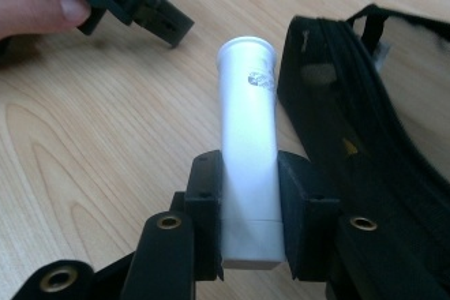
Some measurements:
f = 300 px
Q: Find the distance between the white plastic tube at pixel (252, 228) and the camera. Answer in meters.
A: 0.091 meters
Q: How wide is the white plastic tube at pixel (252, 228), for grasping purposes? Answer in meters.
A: 0.020 meters
